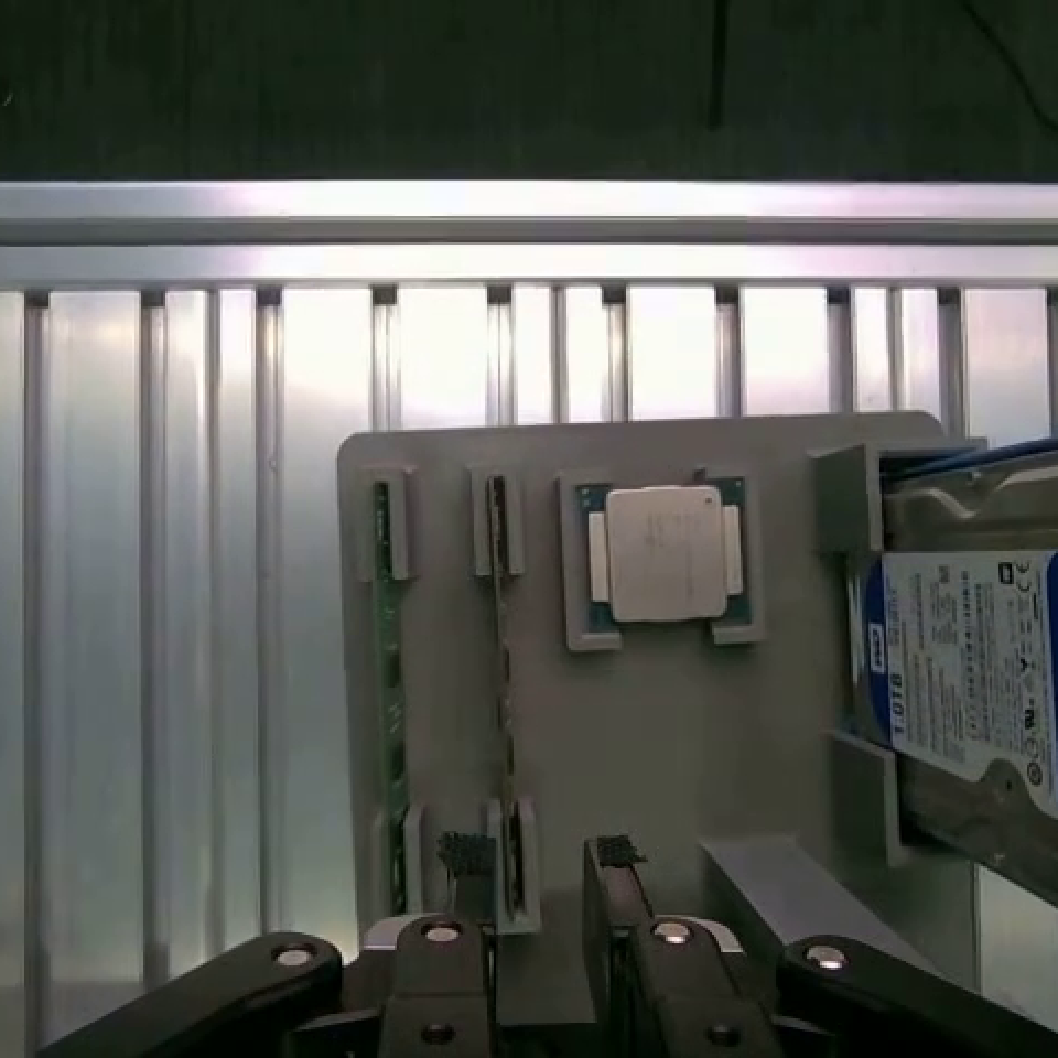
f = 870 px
Measured across, the square silver processor seen at (664,534) comes to 37 millimetres.
Between the hard drive seen at (1032,649) and the square silver processor seen at (664,534), the greater distance from the camera belongs to the square silver processor.
The direct distance between the square silver processor seen at (664,534) and the hard drive seen at (1032,649) works out to 111 millimetres.
